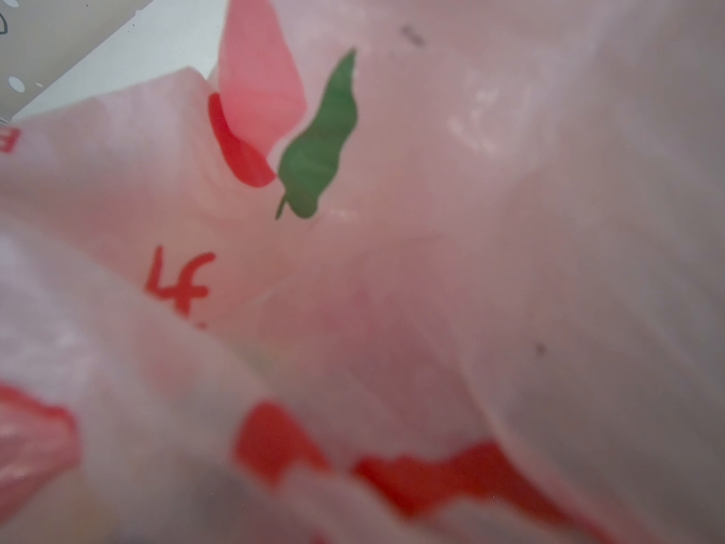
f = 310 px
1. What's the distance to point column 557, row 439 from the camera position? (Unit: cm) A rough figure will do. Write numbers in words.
Twelve centimetres
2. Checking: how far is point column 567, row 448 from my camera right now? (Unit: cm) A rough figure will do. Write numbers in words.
Twelve centimetres
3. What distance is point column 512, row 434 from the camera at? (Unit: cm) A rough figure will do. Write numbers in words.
Thirteen centimetres
